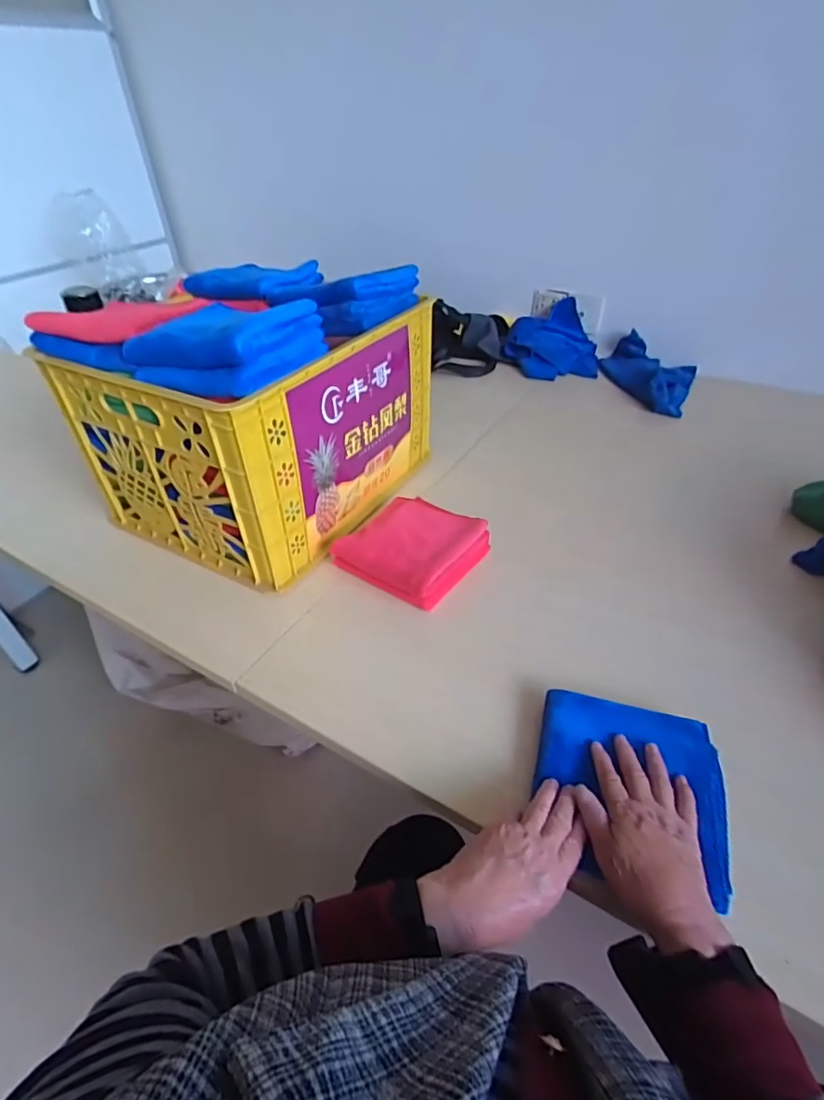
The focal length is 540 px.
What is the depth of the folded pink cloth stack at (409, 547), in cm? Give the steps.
Endpoints: (336, 540), (447, 595)
True size ≈ 18.2 cm
Size in the image = √((447 - 336)² + (595 - 540)²) = 124 px
Depth = focal length × true size / size in the image = 540 × 18.2 / 124 = 79.3 cm
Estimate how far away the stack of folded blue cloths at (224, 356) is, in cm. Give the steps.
Endpoints: (132, 375), (317, 308)
True size ≈ 23.9 cm
Size in the image = √((317 - 132)² + (375 - 308)²) = 197 px
Depth = focal length × true size / size in the image = 540 × 23.9 / 197 = 65.5 cm
